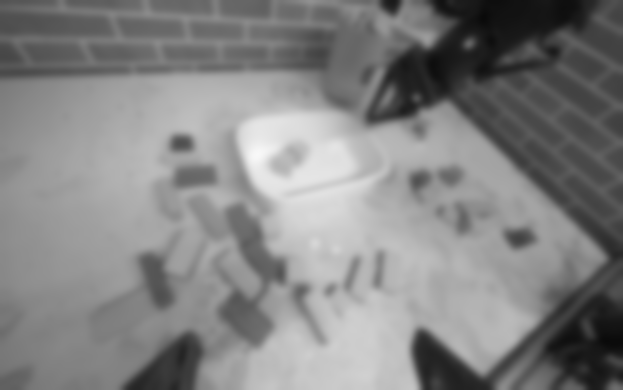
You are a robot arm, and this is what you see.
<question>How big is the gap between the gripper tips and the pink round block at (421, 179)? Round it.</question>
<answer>Around 42 cm to the pink round block at (421, 179).</answer>
